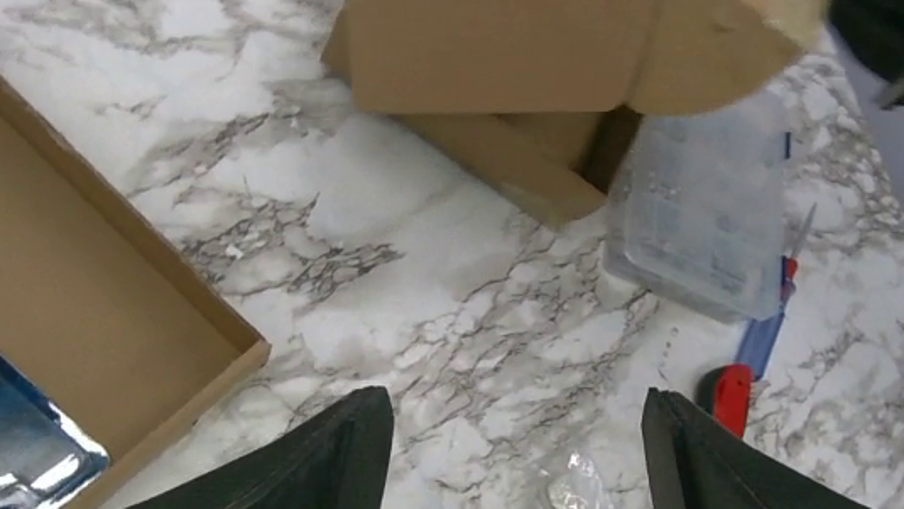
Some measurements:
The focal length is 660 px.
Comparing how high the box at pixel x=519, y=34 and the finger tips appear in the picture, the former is higher.
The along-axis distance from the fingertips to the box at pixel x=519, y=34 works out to 7.6 inches.
